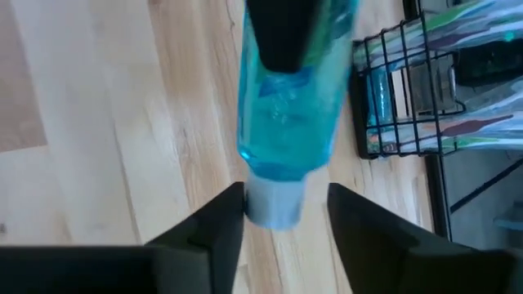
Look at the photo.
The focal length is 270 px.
Q: Gripper vs the translucent blue plastic bottle in the camera picture: move up or move down to point straight at it? Tell me briefly.
A: Needs to go up.
